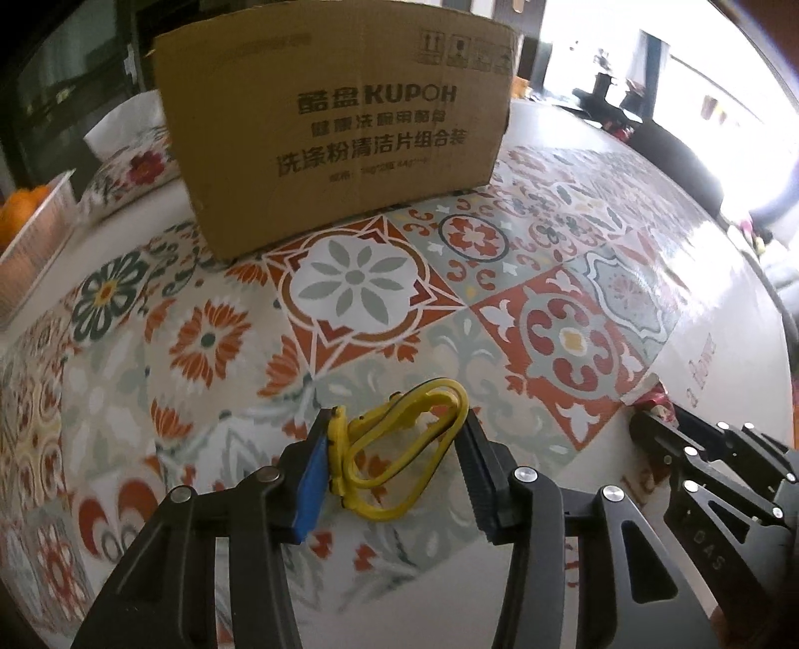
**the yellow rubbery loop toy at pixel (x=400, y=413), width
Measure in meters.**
Around 0.044 m.

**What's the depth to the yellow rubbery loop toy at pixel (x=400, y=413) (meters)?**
Around 0.106 m.

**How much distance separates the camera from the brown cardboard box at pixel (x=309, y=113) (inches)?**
Around 4.8 in.

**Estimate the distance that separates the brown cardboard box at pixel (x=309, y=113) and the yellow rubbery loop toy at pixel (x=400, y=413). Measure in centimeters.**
Around 15.0 cm.

